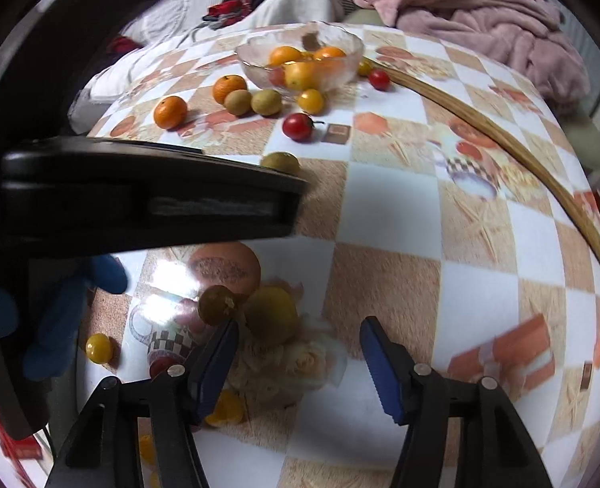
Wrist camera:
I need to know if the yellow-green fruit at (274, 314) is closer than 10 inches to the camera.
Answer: yes
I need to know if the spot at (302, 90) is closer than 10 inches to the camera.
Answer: yes
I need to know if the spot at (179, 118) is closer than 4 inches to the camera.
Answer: no
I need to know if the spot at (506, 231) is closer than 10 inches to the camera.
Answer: yes
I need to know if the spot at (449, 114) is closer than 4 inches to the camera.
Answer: no
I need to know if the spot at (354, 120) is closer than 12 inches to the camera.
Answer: yes
